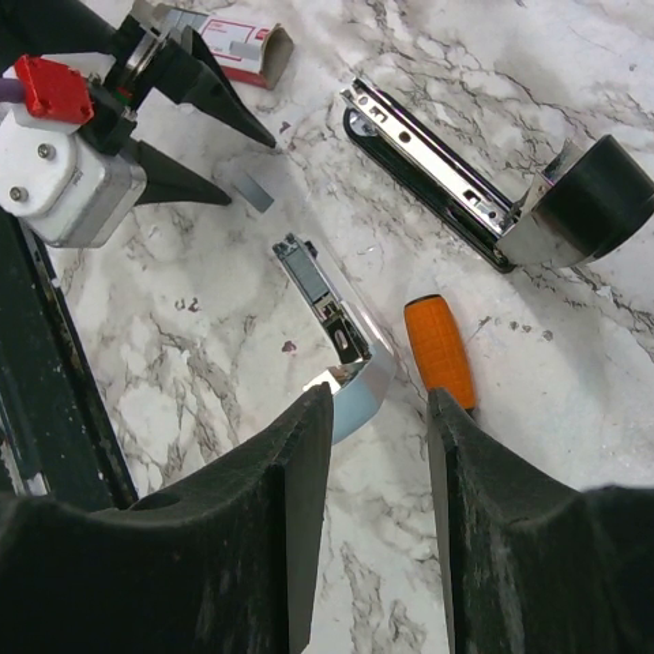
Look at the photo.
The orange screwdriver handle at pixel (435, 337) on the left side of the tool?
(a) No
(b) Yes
(a) No
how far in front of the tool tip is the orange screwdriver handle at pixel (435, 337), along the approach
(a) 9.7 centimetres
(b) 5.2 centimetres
(a) 9.7 centimetres
